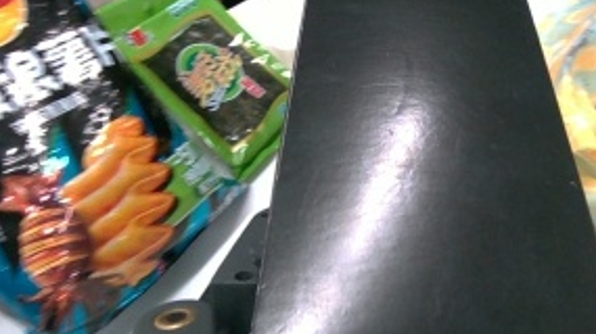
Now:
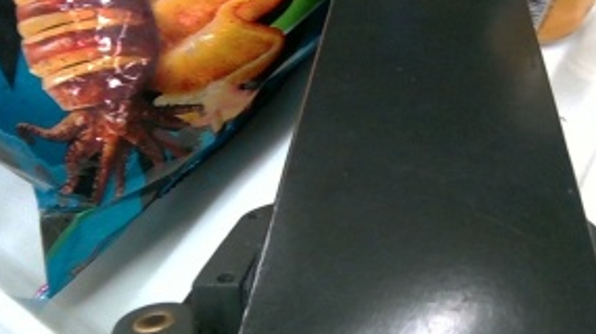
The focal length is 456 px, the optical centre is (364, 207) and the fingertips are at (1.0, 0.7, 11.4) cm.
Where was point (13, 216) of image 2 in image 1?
out of view
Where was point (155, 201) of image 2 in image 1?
[97, 331]
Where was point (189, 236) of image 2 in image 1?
out of view
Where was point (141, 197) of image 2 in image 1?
[85, 328]
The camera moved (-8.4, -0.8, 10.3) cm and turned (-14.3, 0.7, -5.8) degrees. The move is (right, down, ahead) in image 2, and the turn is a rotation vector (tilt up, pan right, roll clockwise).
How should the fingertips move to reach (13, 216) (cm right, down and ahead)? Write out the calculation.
Match in image 1: out of view, so can't triangulate
Depth ≈ 15.1 cm
Right of the camera ≈ -11.8 cm
Down from the camera ≈ 0.3 cm
Offset = (right, down, depth) − fingertips = (-11.8, 0.3, 15.1) − (1.0, 0.7, 11.4) = (-12.8, -0.4, 3.7) cm
Between the fingers? no
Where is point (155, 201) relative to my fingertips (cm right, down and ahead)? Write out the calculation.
Match in image 1: (97, 331)
Lens distortion: too large to triangulate
Depth ≈ 15.9 cm
Right of the camera = (x − centre x) × depth ÷ focal length = (155 − 364) × 15.9 ÷ 456 = -7.3 cm
Down from the camera = (y − centre y) × depth ÷ focal length = (201 − 207) × 15.9 ÷ 456 = -0.2 cm
Offset = (right, down, depth) − fingertips = (-7.3, -0.2, 15.9) − (1.0, 0.7, 11.4) = (-8.3, -0.9, 4.5) cm
Between the fingers? no
